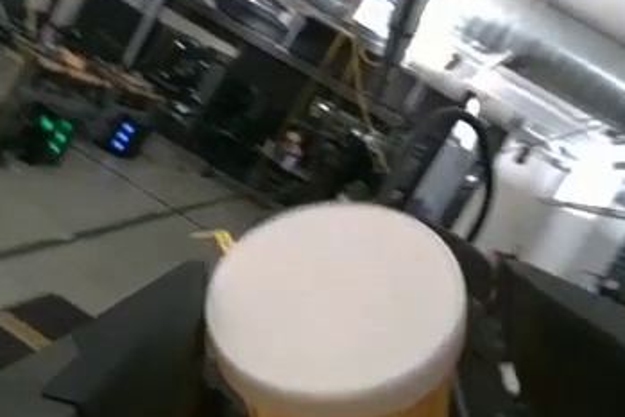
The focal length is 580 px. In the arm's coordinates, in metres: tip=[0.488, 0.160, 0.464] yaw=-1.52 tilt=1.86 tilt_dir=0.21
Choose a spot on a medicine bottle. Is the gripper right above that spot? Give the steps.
Medicine bottle: pixel (341, 330)
Going straight down, the gripper lands at: (358, 288)
Gap right in the picture ≈ -0.003 m
Gap up in the picture ≈ -0.021 m
Picture right, in the arm's axes = (cos(yaw), sin(yaw)) = (cos(-1.52), sin(-1.52)) = (0.051, -0.999)
Picture up, in the arm's axes = (-sin(yaw), cos(yaw)) = (0.999, 0.051)
Move = gap right × picture right + gap up × picture up = -0.003 × (0.051, -0.999) + (-0.021) × (0.999, 0.051) = (-0.021, 0.002) m
New position = tip + move = (0.488, 0.160) + (-0.021, 0.002) = (0.467, 0.162) m
Length of the move = √((-0.021)² + 0.002²) = 0.021 m
Lined up (within 0.02 m)? 0.021 ≥ 0.02, so no
